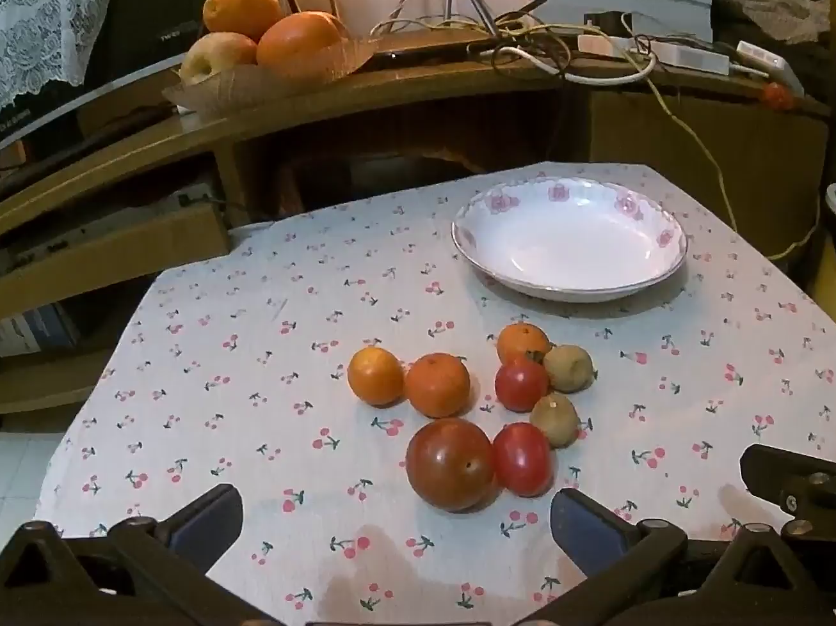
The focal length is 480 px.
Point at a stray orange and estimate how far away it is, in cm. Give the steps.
Position in the image: (374, 370)
Edge pixels: (376, 346), (376, 406)
Size in the image = 406 - 346 = 60 px
Physical size ≈ 3.3 cm
Distance from the camera = focal length * physical size / size in the image = 480 * 3.3 / 60 = 26.4 cm
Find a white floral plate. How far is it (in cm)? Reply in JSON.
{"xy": [570, 240], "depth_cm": 35.8}
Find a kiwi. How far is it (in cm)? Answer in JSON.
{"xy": [555, 416], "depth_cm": 22.6}
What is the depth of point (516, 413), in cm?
25.7
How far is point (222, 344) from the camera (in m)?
0.342
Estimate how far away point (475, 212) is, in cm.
37.2
